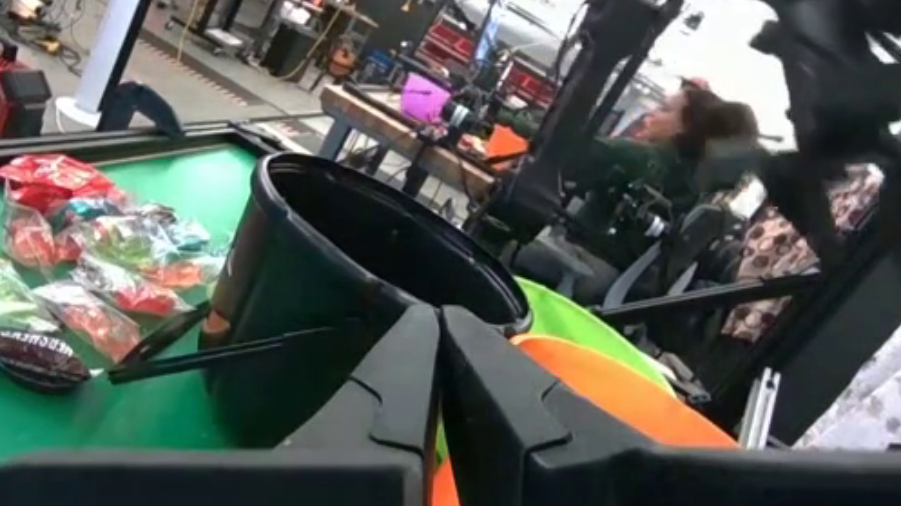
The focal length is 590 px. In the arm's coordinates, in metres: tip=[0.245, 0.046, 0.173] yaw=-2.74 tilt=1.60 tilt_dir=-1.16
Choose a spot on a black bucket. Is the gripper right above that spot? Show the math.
Black bucket: at (339, 276)
Spot straight below the gripper: below the image
Gap right in the image ≈ -0.009 m
Gap up in the image ≈ 0.120 m
Image right, in the arm's axes = (cos(yaw), sin(yaw)) = (cos(-2.74), sin(-2.74)) = (-0.920, -0.391)
Image up, in the arm's axes = (-sin(yaw), cos(yaw)) = (0.391, -0.920)
Move = gap right × image right + gap up × image up = -0.009 × (-0.920, -0.391) + 0.120 × (0.391, -0.920) = (0.055, -0.107) m
New position = tip + move = (0.245, 0.046) + (0.055, -0.107) = (0.300, -0.061) m
Distance to move = √(0.055² + (-0.107)²) = 0.120 m
Lined up (within 0.02 m)? 0.120 ≥ 0.02, so no
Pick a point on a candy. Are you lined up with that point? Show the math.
Candy: at (33, 356)
Spot straight below the gripper: below the image
Gap right in the image ≈ -0.120 m
Gap up in the image ≈ 0.154 m
Image right, in the arm's axes = (cos(yaw), sin(yaw)) = (cos(-2.74), sin(-2.74)) = (-0.920, -0.391)
Image up, in the arm's axes = (-sin(yaw), cos(yaw)) = (0.391, -0.920)
Move = gap right × image right + gap up × image up = -0.120 × (-0.920, -0.391) + 0.154 × (0.391, -0.920) = (0.171, -0.095) m
New position = tip + move = (0.245, 0.046) + (0.171, -0.095) = (0.416, -0.049) m
Distance to move = √(0.171² + (-0.095)²) = 0.196 m
Lined up (within 0.02 m)? 0.196 ≥ 0.02, so no
